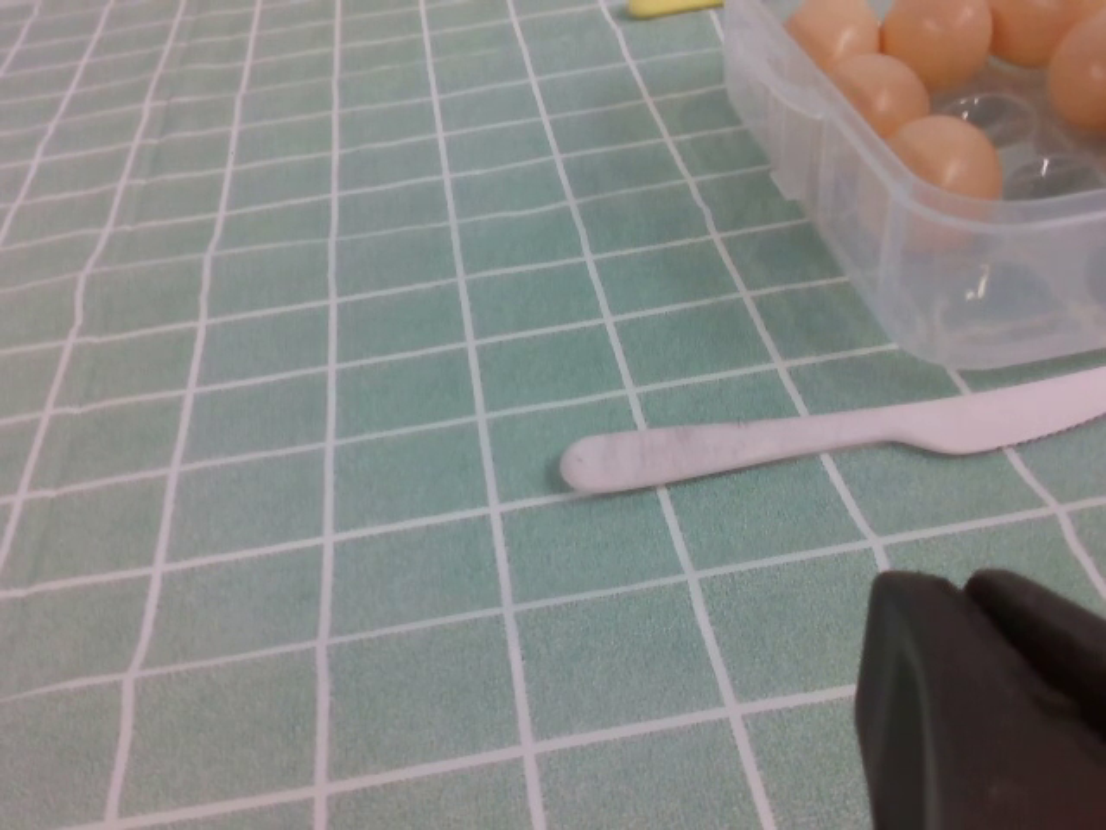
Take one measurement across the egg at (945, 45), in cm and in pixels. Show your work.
Real size: about 4.0 cm
Edges: (882, 45), (989, 45)
Size in pixels = 989 - 882 = 107 px
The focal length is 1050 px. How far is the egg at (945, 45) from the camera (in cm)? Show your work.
Distance from the camera = focal length * real size / size in pixels = 1050 * 4.0 / 107 = 39.3 cm
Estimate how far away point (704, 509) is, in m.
0.29
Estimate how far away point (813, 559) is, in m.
0.28
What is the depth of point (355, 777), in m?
0.24
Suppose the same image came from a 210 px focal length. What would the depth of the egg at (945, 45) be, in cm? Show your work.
Distance from the camera = focal length * real size / size in pixels = 210 * 4.0 / 107 = 7.9 cm
